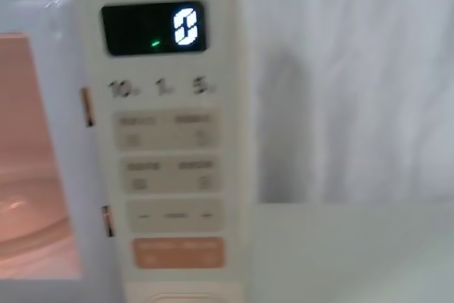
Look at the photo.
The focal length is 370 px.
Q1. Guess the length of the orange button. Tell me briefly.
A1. About 5.8 cm.

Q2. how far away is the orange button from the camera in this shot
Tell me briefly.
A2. Roughly 23.4 cm from the viewpoint.

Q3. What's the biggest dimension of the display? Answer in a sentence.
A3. That's around 5.1 cm.

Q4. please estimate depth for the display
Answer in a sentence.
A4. The camera is 18.0 cm from the display.

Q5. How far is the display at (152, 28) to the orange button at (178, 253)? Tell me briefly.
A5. 13.1 cm

